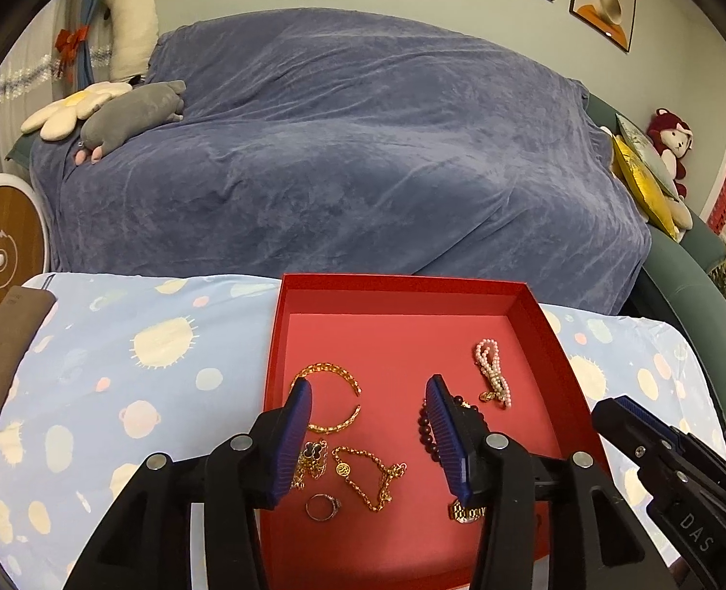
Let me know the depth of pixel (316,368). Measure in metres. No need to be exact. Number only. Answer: 0.24
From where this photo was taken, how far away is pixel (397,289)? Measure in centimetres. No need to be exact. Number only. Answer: 27
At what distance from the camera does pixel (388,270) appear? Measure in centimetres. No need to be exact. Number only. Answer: 74
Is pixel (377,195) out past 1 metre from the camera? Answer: no
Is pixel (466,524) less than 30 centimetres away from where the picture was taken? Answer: yes
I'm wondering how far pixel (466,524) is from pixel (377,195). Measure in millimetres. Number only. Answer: 642
